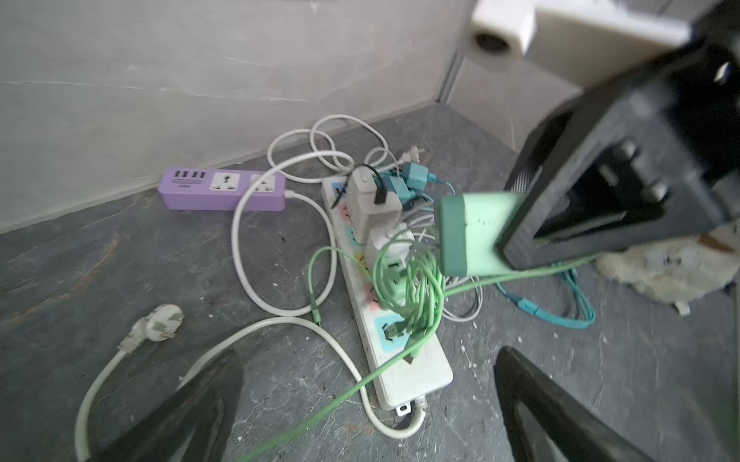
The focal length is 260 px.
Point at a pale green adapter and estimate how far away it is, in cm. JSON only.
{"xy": [471, 217], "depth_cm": 13.1}
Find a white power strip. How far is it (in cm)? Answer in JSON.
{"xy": [407, 380], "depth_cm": 25.9}
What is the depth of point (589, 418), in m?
0.058
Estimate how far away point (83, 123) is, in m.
0.309
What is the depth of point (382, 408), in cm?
26.1
